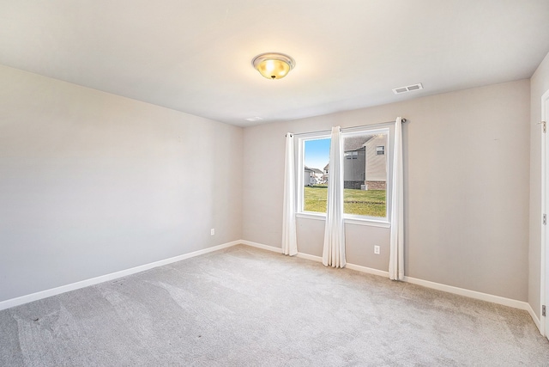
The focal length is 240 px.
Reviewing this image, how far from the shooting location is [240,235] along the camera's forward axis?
5418 mm

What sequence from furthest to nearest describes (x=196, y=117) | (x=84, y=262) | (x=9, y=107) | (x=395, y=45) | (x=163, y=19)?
(x=196, y=117), (x=84, y=262), (x=9, y=107), (x=395, y=45), (x=163, y=19)

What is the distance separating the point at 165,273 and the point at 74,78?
9.07 ft

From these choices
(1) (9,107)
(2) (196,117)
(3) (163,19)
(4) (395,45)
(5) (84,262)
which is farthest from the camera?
(2) (196,117)

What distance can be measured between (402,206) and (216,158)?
340cm

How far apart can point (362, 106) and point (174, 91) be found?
8.96 ft

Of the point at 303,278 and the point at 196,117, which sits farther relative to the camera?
the point at 196,117

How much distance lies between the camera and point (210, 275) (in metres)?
3.57

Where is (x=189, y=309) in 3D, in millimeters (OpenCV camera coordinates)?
(-918, 1356, 2625)

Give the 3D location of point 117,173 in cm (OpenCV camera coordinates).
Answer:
(-222, -15, 346)

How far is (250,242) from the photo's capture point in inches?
207

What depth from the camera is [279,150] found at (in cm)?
485

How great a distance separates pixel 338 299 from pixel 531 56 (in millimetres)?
3064

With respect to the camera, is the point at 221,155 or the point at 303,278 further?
the point at 221,155

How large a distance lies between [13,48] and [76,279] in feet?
8.47

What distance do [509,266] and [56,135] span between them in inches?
216

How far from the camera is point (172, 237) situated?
13.6ft

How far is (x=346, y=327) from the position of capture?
235 cm

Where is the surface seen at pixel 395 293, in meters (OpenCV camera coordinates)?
(1.51, 1.37, 3.06)

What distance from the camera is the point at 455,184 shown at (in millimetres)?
3086

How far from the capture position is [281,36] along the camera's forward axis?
6.48ft

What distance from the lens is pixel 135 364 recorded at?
1.83 m

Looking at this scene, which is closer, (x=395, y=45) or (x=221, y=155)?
(x=395, y=45)
